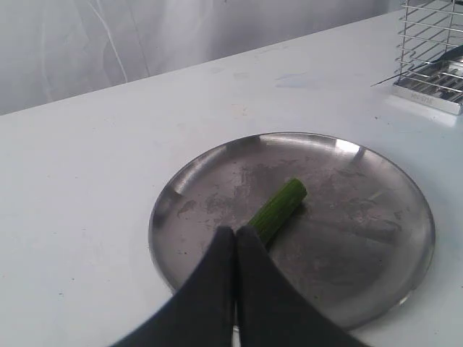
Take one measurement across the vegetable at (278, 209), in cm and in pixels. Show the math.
Actual size ≈ 2.4 cm
Opposite edges: (268, 201), (288, 217)
Apparent size = √((288 - 268)² + (217 - 201)²) = 26 px
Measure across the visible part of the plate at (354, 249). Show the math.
Actual size ≈ 24.8 cm
Opposite edges: (161, 192), (431, 253)
Apparent size = √((431 - 161)² + (253 - 192)²) = 277 px
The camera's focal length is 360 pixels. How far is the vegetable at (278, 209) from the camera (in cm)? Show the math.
Depth = focal length × actual size / apparent size = 360 × 2.4 / 26 = 33.2 cm
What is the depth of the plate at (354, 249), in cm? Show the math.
Depth = focal length × actual size / apparent size = 360 × 24.8 / 277 = 32.2 cm
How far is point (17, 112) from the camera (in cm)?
63.7
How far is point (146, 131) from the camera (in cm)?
52.0
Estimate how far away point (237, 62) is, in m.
0.71
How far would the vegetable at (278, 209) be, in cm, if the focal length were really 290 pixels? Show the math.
Depth = focal length × actual size / apparent size = 290 × 2.4 / 26 = 26.8 cm
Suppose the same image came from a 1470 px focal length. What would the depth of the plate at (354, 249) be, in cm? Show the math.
Depth = focal length × actual size / apparent size = 1470 × 24.8 / 277 = 131.6 cm
